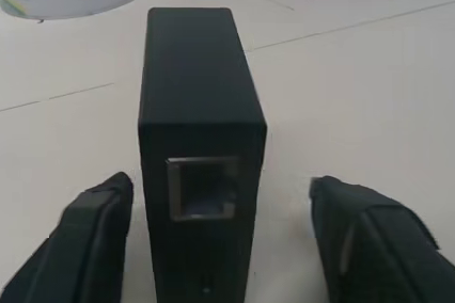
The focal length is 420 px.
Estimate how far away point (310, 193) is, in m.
0.11
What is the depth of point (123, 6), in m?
0.24
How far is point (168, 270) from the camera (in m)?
0.09
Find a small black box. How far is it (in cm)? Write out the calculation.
Position in the image: (201, 120)
Edge pixels: (142, 165), (261, 165)
Size in pixels = 261 - 142 = 119 px
Actual size ≈ 2.1 cm
Depth = focal length · actual size / size in pixels = 420 · 2.1 / 119 = 7.4 cm
